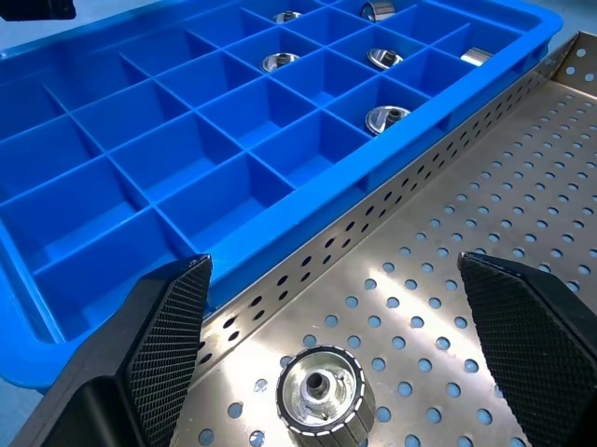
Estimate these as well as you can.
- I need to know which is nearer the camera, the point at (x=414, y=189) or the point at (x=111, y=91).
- the point at (x=414, y=189)
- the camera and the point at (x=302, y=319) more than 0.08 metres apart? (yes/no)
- yes
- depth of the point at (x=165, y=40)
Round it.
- around 0.30 metres
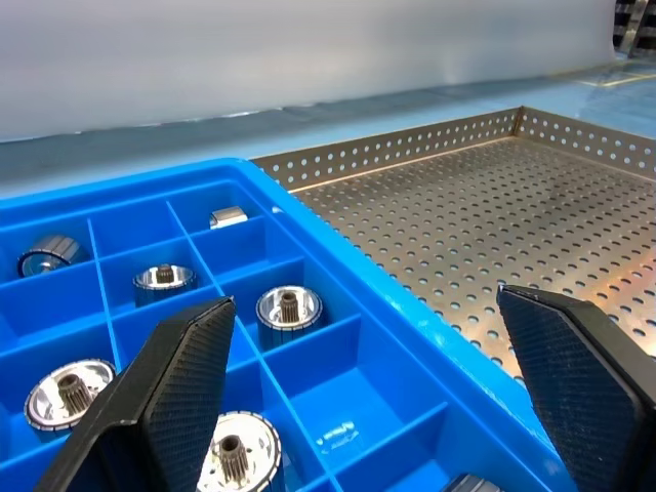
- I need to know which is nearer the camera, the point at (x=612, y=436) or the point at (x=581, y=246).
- the point at (x=612, y=436)
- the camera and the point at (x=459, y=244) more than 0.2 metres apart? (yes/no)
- yes
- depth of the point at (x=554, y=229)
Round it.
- around 0.39 metres
